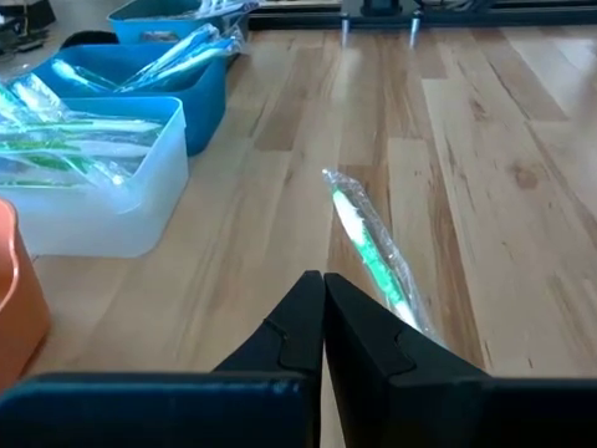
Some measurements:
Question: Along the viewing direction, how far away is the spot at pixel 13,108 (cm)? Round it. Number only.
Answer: 32

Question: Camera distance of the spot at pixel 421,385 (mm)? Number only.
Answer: 50

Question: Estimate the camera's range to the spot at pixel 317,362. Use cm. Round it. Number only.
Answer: 6

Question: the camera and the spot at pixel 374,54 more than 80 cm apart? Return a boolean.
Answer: false

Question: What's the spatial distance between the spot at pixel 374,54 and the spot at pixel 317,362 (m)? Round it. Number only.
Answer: 0.59

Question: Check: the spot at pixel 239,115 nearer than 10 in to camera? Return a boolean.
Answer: false

